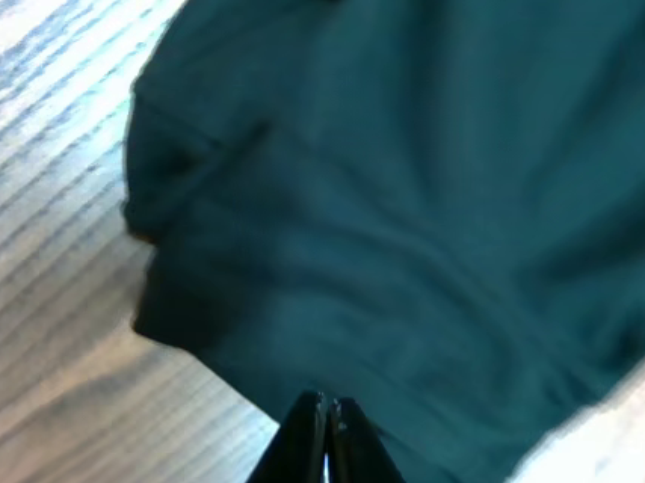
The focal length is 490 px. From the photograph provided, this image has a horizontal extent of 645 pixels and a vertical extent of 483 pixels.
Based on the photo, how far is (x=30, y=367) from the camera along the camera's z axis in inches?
5.62

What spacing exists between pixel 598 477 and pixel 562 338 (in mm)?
63

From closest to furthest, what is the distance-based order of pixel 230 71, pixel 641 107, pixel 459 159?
pixel 230 71 → pixel 459 159 → pixel 641 107

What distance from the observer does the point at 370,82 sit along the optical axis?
0.546 ft

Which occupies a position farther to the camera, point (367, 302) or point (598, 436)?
point (598, 436)

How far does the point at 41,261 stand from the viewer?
0.143 m

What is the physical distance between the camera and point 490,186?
0.588 feet

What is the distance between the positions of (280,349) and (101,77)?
3.91 inches

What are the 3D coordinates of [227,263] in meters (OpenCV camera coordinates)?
(-0.030, 0.007, 0.154)

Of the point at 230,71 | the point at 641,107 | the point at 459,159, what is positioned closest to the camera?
the point at 230,71

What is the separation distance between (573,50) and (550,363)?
0.122 metres

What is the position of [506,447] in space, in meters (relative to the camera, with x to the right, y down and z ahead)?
(0.070, 0.078, 0.183)

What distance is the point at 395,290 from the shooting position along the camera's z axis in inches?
6.71

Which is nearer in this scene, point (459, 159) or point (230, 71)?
point (230, 71)

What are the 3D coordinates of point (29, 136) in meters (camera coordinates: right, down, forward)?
(-0.084, -0.030, 0.142)

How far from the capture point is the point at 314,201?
0.534 ft

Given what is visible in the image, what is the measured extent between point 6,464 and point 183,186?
9.5 cm

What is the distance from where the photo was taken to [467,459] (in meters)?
0.179

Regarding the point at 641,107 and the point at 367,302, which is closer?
the point at 367,302

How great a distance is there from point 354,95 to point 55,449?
0.144m

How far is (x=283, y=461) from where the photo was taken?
66mm

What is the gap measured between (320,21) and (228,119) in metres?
0.045

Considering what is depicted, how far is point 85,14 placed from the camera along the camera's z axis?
0.145 meters
